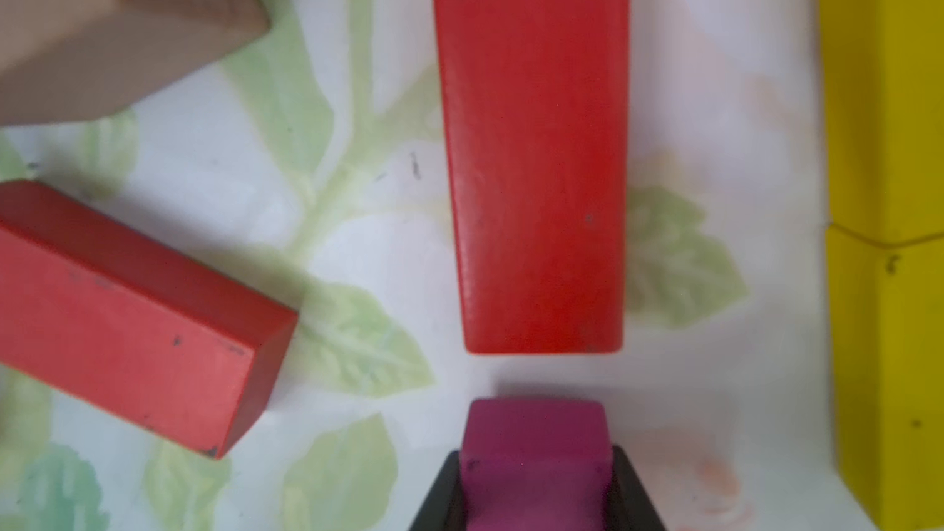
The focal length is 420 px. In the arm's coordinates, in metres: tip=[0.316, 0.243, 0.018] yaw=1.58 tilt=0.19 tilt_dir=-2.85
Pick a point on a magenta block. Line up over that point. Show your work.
Magenta block: pixel (538, 444)
Where the gripper would land: (536, 465)
Error right in the image ≈ 0.001 m
Error up in the image ≈ 0.014 m
Image right, in the arm's axes = (cos(yaw), sin(yaw)) = (cos(1.58), sin(1.58)) = (-0.009, 1.000)
Image up, in the arm's axes = (-sin(yaw), cos(yaw)) = (-1.000, -0.009)
Move = error right × image right + error up × image up = 0.001 × (-0.009, 1.000) + 0.014 × (-1.000, -0.009) = (-0.014, 0.001) m
Target = tip + move = (0.316, 0.243) + (-0.014, 0.001) = (0.302, 0.244) m
Distance to move = √((-0.014)² + 0.001²) = 0.014 m
Lined up to begin with (within 0.02 m)? 0.014 < 0.02, so yes
